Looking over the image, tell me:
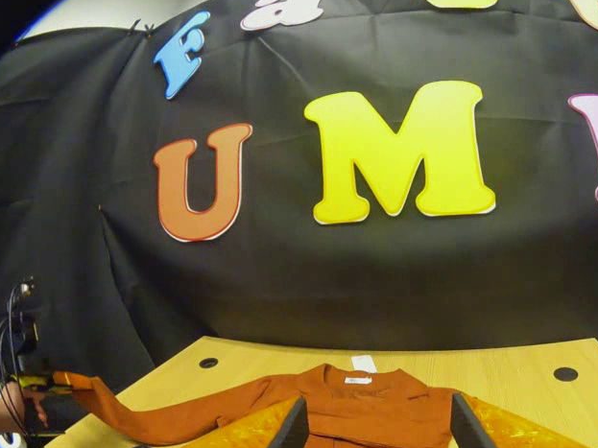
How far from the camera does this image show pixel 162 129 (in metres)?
0.82

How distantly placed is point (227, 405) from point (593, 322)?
86.4cm

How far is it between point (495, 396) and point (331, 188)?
572 mm

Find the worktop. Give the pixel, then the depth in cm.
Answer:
[532,393], 35.3 cm

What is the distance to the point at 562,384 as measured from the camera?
34.2 centimetres

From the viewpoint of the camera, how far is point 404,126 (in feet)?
1.88

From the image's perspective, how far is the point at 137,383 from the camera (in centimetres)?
62.3

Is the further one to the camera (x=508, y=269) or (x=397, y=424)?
(x=508, y=269)

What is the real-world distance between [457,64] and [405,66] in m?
0.12

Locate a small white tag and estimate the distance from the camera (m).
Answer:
(357, 380), 0.550 m

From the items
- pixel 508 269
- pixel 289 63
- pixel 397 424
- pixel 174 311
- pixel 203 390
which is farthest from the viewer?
pixel 174 311

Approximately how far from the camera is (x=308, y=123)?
659 millimetres

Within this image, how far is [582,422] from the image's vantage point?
0.733 ft

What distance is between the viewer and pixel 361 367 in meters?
0.61

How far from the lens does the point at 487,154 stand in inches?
20.05

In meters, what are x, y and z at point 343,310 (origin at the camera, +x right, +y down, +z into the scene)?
(0.095, 0.220, 0.664)

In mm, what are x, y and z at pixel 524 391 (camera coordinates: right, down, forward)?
(396, 346, 368)

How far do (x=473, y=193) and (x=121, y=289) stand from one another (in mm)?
1028

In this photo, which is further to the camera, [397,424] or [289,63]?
[289,63]
